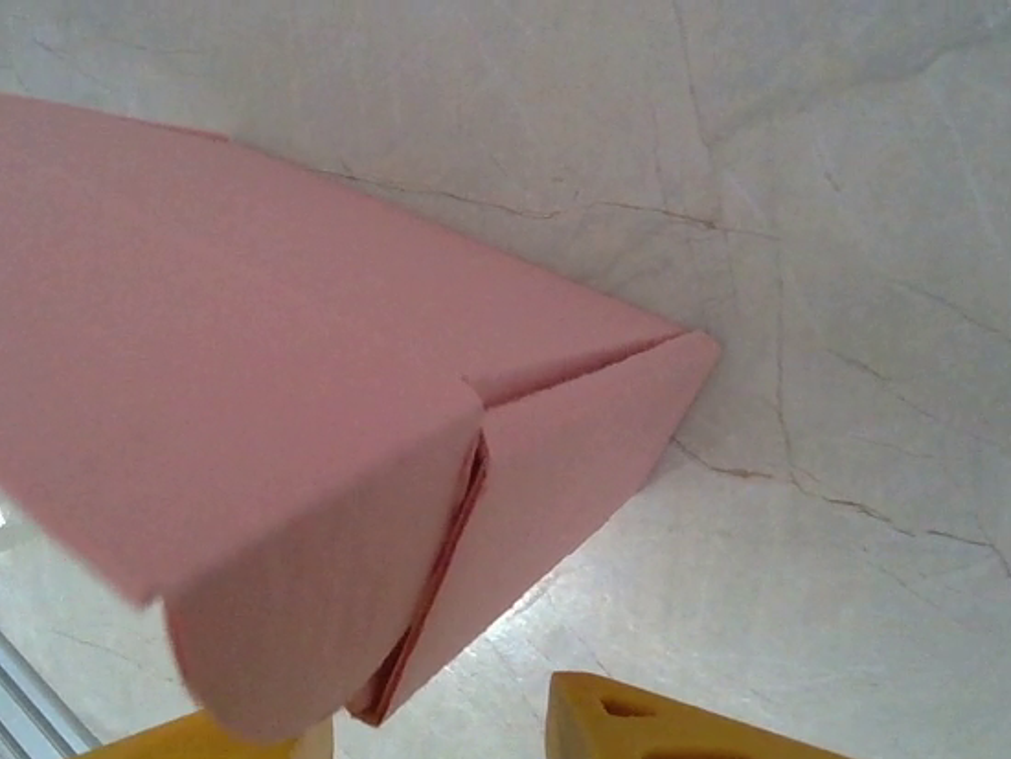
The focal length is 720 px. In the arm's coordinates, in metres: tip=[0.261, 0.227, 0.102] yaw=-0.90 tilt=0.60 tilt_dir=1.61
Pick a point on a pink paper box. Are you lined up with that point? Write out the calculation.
Pink paper box: pixel (317, 421)
Where the gripper would land if lowered straight down: (624, 547)
Gap right in the image ~ 0.003 m
Gap up in the image ~ 0.040 m
Image right, in the arm's axes = (cos(yaw), sin(yaw)) = (cos(-0.90), sin(-0.90)) = (0.622, -0.783)
Image up, in the arm's axes = (-sin(yaw), cos(yaw)) = (0.783, 0.622)
Move = gap right * image right + gap up * image up = 0.003 * (0.622, -0.783) + 0.040 * (0.783, 0.622) = (0.033, 0.023) m
Target = tip + move = (0.261, 0.227) + (0.033, 0.023) = (0.294, 0.250) m
Distance to move = sqrt(0.033**2 + 0.023**2) = 0.040 m
Lined up (within 0.02 m)? 0.040 >= 0.02, so no
